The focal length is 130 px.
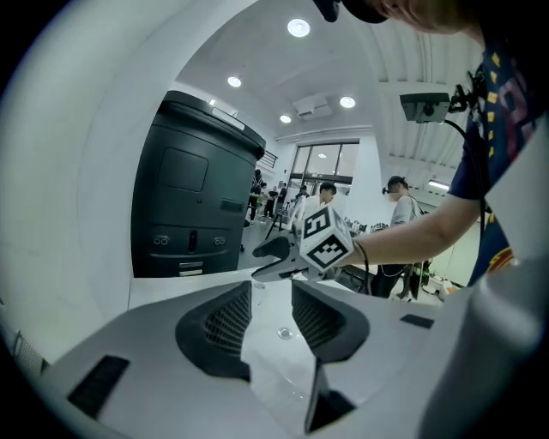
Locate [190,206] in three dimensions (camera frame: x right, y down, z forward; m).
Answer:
(-0.296, -0.044, 0.406)

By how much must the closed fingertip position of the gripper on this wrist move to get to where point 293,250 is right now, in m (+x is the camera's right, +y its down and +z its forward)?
(0.029, 0.008, 0.130)

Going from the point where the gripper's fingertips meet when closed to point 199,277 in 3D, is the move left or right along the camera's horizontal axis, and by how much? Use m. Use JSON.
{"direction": "left", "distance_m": 0.226}

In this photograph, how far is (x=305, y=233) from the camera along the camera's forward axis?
20.7 centimetres

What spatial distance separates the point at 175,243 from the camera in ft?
1.29

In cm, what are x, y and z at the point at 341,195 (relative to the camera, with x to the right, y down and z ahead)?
(265.8, -94.0, 474.2)

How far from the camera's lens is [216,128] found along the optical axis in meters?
0.37

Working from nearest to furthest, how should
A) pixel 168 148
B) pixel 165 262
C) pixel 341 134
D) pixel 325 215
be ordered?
pixel 325 215
pixel 168 148
pixel 165 262
pixel 341 134

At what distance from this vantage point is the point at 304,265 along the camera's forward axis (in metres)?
0.21

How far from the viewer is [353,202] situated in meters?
4.11

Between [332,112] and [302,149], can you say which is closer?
[332,112]

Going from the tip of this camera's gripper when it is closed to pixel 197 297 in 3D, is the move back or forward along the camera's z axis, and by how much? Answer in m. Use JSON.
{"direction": "back", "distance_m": 0.040}

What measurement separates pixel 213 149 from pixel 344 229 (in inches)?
18.91

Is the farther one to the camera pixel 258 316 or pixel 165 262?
pixel 165 262

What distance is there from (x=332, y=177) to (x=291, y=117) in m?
3.16

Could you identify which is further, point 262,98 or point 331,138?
point 331,138

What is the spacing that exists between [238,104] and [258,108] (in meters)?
0.87

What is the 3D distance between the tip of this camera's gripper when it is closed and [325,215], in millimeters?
128

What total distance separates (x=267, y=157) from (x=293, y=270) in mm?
6738

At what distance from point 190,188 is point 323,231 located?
1.425 feet

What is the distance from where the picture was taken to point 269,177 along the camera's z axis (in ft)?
21.34

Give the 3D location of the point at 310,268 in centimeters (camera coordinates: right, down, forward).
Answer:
(6.3, 8.9, 21.8)

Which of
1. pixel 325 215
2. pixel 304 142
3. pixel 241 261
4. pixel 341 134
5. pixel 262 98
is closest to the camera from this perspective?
pixel 325 215

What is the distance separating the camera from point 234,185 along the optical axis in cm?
52.5

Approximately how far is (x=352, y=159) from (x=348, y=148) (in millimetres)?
574

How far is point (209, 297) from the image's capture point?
73 mm

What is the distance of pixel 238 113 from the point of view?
460.7 centimetres
